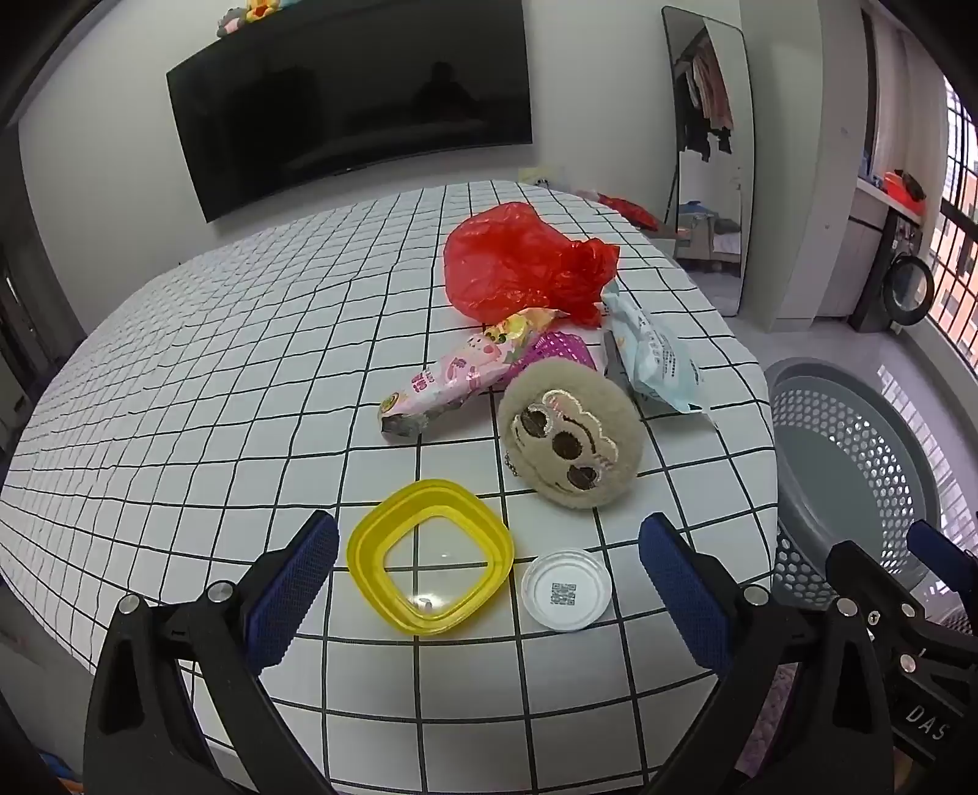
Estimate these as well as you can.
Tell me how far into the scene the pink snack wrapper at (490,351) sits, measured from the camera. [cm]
About 21.3 cm.

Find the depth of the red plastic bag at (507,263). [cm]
Roughly 26.6 cm.

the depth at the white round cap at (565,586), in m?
Its depth is about 0.158 m.

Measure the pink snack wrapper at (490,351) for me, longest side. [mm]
Best guess, 118 mm.

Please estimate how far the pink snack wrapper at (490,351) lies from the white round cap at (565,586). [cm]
Straight line: 13.2 cm.

